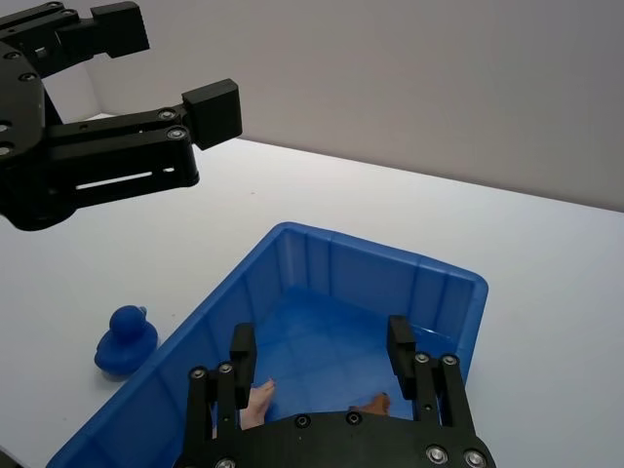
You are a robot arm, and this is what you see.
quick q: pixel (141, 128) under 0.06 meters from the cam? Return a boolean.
False
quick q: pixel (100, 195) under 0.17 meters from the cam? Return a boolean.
True
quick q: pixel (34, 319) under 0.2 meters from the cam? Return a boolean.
False
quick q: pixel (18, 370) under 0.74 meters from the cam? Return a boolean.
True
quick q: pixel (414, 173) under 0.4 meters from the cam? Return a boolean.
False
